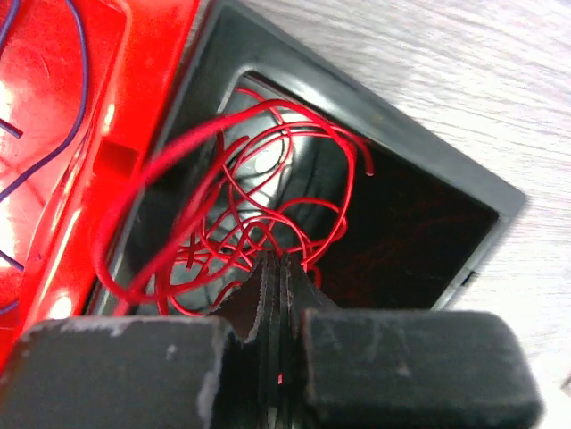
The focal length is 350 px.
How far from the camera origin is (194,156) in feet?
0.23

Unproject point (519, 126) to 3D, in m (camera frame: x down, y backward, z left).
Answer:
(-0.055, -0.213, -0.143)

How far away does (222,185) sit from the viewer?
0.523 ft

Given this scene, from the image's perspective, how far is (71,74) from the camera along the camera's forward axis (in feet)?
0.39

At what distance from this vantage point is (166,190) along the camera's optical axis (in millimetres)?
72

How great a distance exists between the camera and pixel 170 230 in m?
0.08

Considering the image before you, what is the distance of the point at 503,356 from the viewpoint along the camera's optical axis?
32mm

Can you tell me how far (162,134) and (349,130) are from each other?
42 mm

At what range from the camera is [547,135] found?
226 millimetres

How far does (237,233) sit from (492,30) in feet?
0.53

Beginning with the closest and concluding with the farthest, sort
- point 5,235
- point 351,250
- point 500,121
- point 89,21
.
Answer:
point 89,21 → point 5,235 → point 351,250 → point 500,121

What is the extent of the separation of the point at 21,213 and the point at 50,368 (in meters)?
0.13

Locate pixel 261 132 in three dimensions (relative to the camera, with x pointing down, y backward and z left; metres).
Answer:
(-0.037, -0.153, 0.011)

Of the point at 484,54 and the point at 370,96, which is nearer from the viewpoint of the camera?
the point at 370,96

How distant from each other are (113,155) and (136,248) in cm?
2.2

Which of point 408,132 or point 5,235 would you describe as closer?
point 408,132

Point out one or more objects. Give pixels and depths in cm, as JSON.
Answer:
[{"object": "black bin", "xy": [428, 152], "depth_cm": 9.3}]

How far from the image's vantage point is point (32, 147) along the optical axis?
0.12 m
